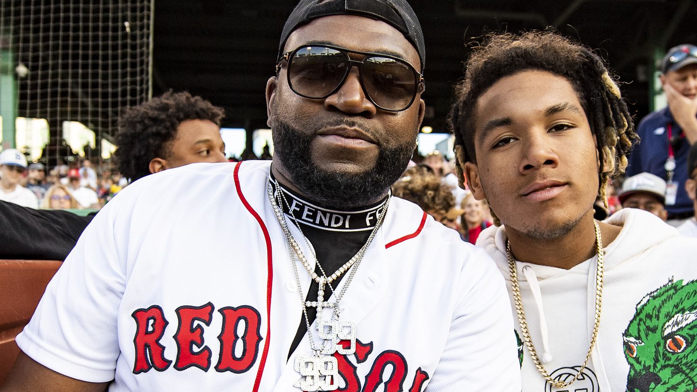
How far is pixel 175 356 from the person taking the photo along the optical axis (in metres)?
1.38

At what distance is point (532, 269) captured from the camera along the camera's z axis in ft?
5.90

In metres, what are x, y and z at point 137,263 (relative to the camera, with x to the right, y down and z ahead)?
(-0.49, 0.16, 1.45)

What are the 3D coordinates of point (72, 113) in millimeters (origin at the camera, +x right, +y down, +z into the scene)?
(-7731, -2315, 17454)

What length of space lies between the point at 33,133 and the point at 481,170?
15.6 metres

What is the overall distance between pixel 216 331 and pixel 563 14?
44.8ft

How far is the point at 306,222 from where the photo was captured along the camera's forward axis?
1628mm

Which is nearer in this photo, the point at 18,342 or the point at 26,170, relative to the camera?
the point at 18,342

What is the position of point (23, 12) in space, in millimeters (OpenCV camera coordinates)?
(-6257, -3540, 12044)

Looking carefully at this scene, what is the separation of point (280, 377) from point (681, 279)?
1.14 metres

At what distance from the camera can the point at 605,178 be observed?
6.65ft

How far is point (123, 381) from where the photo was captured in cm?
142

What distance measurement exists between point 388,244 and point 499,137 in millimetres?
465

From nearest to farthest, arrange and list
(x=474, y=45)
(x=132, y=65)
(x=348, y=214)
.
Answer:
(x=348, y=214), (x=474, y=45), (x=132, y=65)

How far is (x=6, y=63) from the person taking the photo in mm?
12044

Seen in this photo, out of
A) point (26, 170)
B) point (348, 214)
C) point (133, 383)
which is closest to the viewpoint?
point (133, 383)

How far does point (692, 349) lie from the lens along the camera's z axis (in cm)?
162

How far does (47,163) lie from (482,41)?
15.2 metres

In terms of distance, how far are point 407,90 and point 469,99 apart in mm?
474

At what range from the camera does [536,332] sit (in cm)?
171

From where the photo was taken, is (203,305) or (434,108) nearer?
(203,305)

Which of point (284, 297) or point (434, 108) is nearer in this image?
point (284, 297)

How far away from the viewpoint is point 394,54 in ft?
5.23
